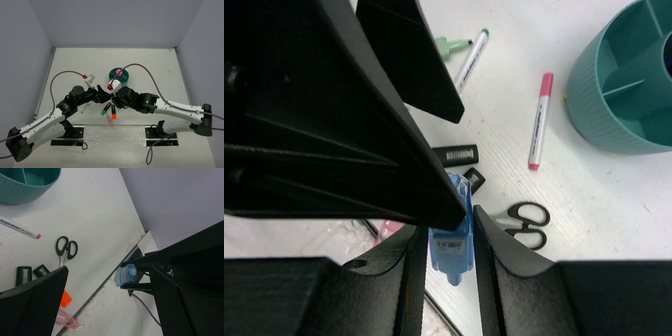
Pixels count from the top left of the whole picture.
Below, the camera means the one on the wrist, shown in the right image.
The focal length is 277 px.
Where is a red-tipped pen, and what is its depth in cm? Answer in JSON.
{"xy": [539, 120], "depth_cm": 33.8}
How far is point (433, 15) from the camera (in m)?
0.353
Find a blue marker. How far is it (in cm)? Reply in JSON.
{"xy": [449, 247], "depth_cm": 13.5}
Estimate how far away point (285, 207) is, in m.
0.083
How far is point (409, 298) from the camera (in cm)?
7.7
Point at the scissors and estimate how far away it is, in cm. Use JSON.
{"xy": [528, 225], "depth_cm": 33.2}
